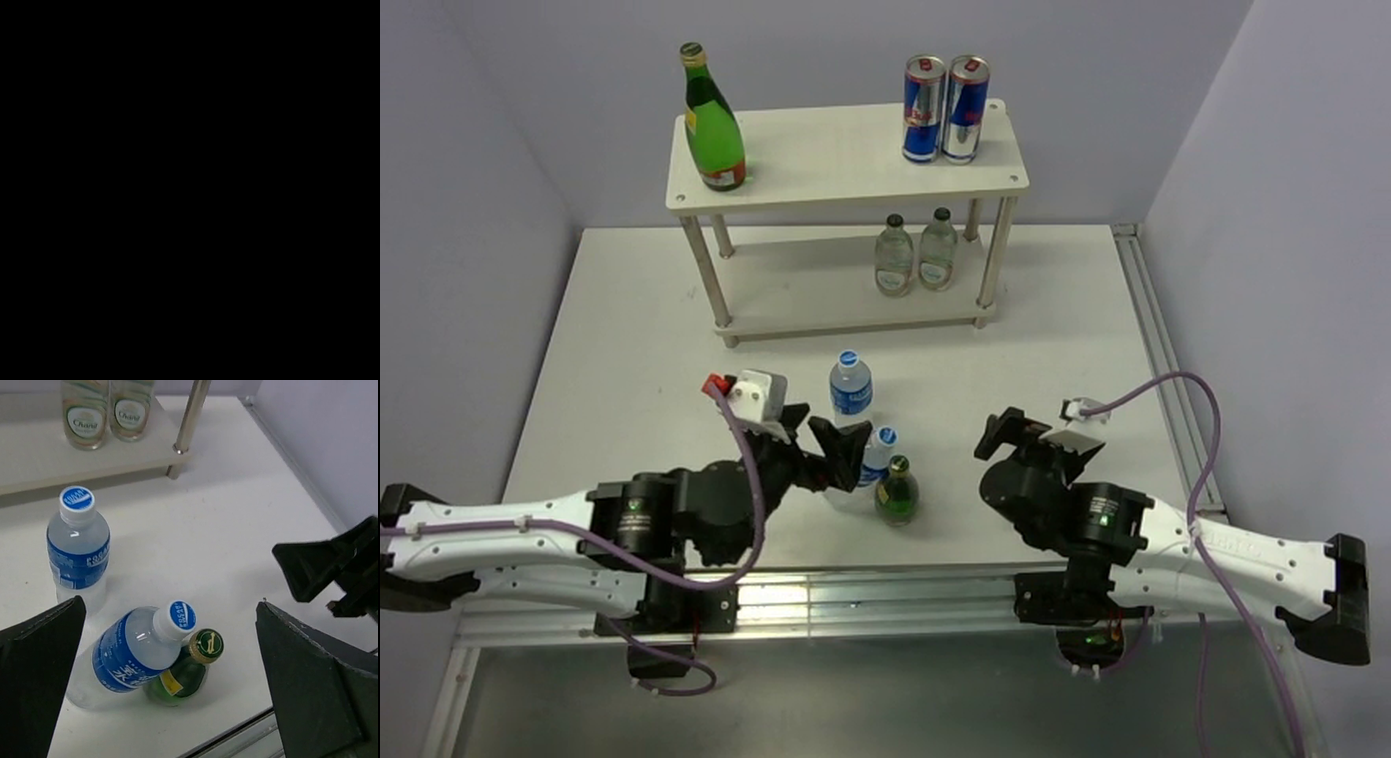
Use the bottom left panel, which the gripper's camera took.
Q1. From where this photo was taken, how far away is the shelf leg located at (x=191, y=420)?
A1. 499 millimetres

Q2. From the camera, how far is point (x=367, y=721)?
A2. 62 millimetres

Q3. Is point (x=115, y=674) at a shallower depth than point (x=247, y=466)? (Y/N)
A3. Y

